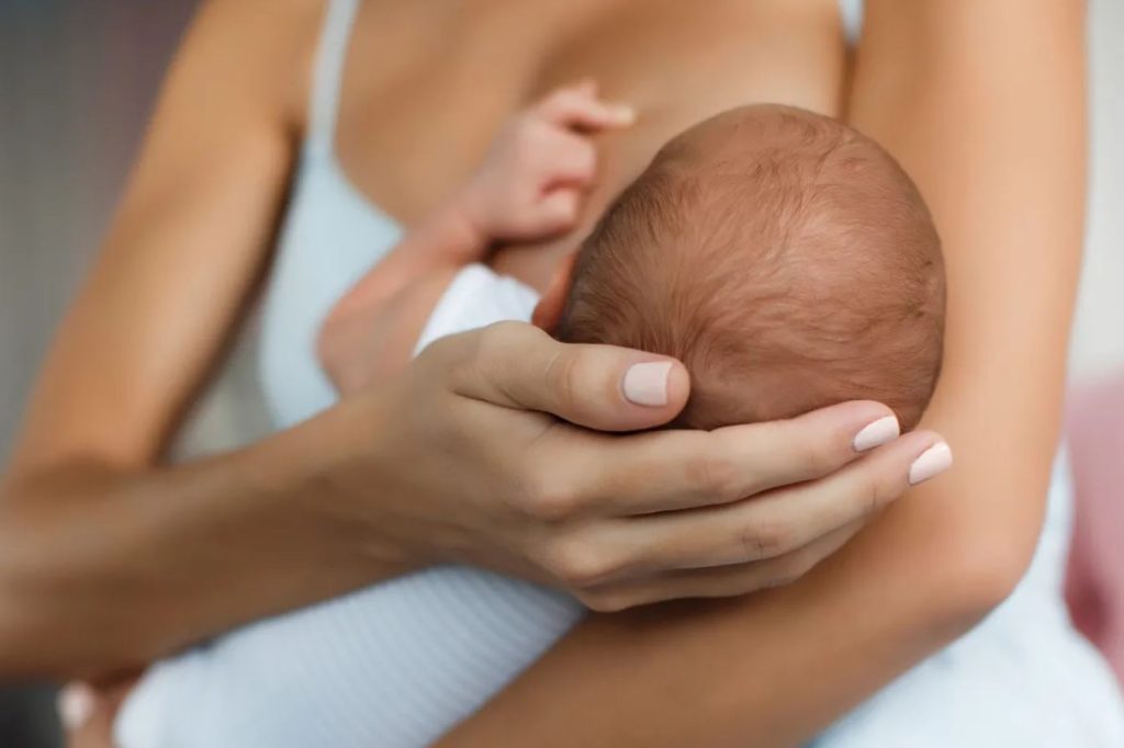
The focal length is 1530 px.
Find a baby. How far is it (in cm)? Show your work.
Pixel: (650, 275)
Endpoints: (127, 747), (857, 135)
Apparent size = √((857 − 127)² + (747 − 135)²) = 953 px
Real size ≈ 29.0 cm
Distance = focal length × real size / apparent size = 1530 × 29.0 / 953 = 46.6 cm
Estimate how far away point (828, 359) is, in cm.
42.2
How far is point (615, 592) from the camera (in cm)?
43.7
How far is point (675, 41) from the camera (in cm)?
56.0
